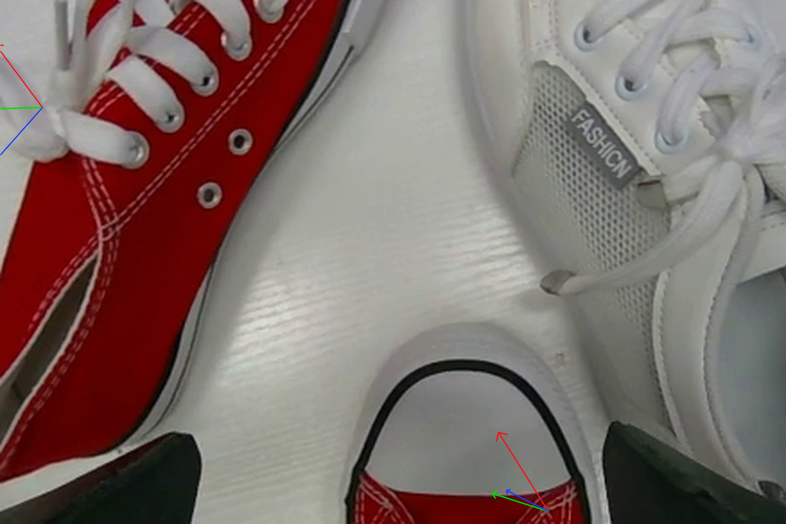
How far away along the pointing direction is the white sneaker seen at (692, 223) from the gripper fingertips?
0.057 m
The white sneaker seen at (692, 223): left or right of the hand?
right
